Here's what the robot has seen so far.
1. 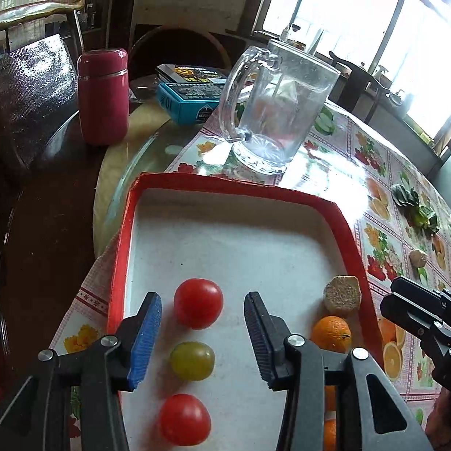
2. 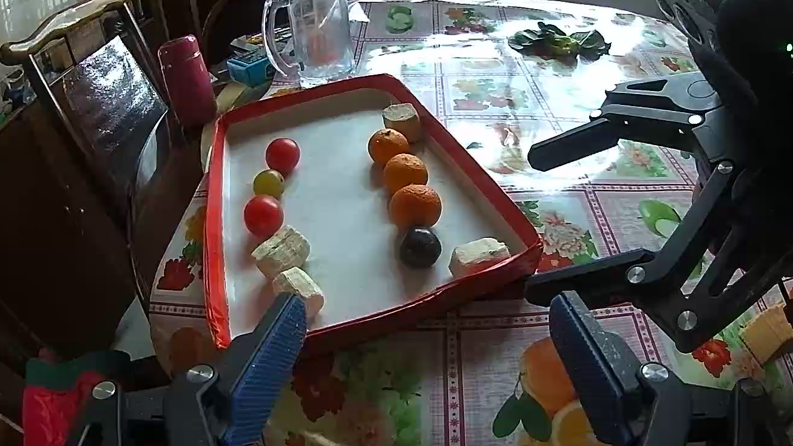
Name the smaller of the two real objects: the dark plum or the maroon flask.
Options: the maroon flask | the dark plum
the dark plum
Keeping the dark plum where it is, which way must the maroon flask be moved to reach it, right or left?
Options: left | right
right
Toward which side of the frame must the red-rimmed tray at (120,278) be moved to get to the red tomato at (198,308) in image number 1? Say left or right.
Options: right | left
right
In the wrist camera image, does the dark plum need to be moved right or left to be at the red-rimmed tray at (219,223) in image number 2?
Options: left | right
left
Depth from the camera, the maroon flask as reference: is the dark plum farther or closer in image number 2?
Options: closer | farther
closer
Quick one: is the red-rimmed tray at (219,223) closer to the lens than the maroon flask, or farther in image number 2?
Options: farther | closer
closer
